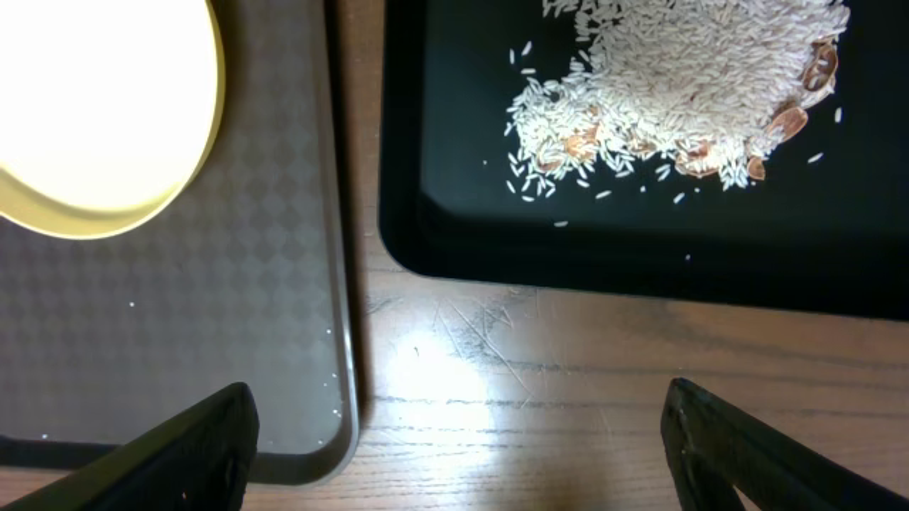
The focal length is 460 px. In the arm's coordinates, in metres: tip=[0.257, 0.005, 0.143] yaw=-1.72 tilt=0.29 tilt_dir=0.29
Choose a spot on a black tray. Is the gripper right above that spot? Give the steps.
Black tray: at (790, 243)
Spot straight below the gripper: (485, 285)
Gap right in the picture ≈ 0.147 m
Gap up in the picture ≈ 0.020 m
Picture right, in the arm's axes = (cos(yaw), sin(yaw)) = (cos(-1.72), sin(-1.72)) = (-0.149, -0.989)
Picture up, in the arm's axes = (-sin(yaw), cos(yaw)) = (0.989, -0.149)
Move = gap right × picture right + gap up × picture up = 0.147 × (-0.149, -0.989) + 0.020 × (0.989, -0.149) = (-0.002, -0.148) m
Goal = tip + move = (0.257, 0.005) + (-0.002, -0.148) = (0.255, -0.143) m
Distance to move = √((-0.002)² + (-0.148)²) = 0.148 m
Lined up (within 0.02 m)? 0.148 ≥ 0.02, so no
